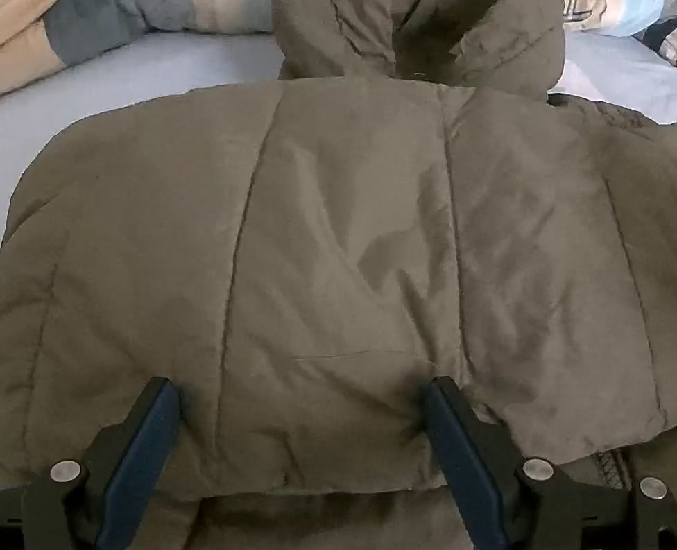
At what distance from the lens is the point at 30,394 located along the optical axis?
118 mm

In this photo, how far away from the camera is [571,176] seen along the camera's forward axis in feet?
0.53

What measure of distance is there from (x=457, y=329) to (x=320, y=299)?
0.145 feet

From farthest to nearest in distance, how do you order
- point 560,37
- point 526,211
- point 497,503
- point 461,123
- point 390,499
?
point 560,37, point 461,123, point 526,211, point 390,499, point 497,503

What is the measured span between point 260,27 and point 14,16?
0.30m

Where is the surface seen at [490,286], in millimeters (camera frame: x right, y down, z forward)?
(51, 4, 138)

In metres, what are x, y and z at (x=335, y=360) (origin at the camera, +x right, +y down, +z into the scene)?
(-0.001, 0.025, 0.122)

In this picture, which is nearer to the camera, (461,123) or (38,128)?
(461,123)

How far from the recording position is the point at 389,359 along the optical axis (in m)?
0.12

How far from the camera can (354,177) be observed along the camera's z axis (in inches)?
6.08

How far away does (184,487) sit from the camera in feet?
0.36

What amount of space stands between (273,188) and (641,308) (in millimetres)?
148

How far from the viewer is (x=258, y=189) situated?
5.87 inches

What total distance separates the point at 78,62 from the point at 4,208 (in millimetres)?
258

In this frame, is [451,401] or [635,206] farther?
[635,206]

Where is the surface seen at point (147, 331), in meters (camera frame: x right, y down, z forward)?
(-0.060, 0.018, 0.124)

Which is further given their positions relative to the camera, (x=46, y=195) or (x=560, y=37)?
(x=560, y=37)

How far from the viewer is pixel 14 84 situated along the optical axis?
1.214ft

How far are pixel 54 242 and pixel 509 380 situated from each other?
0.17m

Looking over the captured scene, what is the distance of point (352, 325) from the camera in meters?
0.13

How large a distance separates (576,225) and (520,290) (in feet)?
0.14

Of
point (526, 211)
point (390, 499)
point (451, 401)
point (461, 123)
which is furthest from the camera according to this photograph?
point (461, 123)

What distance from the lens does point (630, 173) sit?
0.527ft
